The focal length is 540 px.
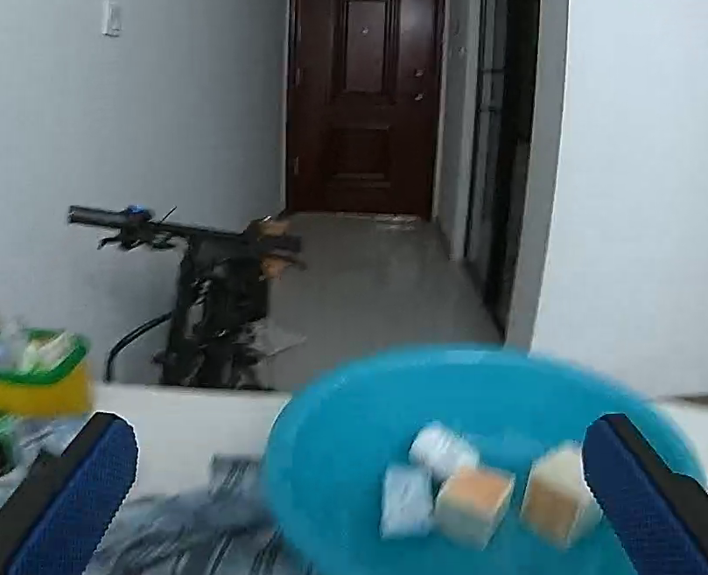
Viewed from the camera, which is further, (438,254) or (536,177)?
(438,254)

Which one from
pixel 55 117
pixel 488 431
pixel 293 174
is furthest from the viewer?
pixel 293 174

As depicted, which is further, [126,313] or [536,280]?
[536,280]

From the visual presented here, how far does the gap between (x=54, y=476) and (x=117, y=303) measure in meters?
1.479

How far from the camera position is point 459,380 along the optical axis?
0.532 meters

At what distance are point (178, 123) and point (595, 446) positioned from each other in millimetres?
1931

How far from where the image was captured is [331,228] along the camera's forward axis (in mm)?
4036

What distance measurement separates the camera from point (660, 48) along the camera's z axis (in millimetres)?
1361

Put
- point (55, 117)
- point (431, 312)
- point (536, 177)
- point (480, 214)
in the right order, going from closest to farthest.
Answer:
point (55, 117) < point (536, 177) < point (431, 312) < point (480, 214)

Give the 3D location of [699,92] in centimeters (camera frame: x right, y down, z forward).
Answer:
(112.1, -61.8, 139.6)

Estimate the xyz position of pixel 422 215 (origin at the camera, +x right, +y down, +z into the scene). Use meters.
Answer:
(0.561, -0.588, 4.377)

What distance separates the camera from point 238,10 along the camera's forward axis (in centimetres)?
239.9

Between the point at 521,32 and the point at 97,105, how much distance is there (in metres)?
1.827

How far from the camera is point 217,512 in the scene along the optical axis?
40.6 centimetres

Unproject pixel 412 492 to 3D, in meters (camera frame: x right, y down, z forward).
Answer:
(0.051, 0.179, 0.445)

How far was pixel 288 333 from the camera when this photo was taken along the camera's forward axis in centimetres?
240.0

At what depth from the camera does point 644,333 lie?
1.717m

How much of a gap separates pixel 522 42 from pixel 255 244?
177.1cm

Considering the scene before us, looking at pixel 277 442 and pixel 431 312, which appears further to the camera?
pixel 431 312

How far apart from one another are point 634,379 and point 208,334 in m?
1.494

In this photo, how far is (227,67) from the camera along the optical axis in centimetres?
235.6

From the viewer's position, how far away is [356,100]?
13.313ft

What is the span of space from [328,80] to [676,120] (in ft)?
10.023
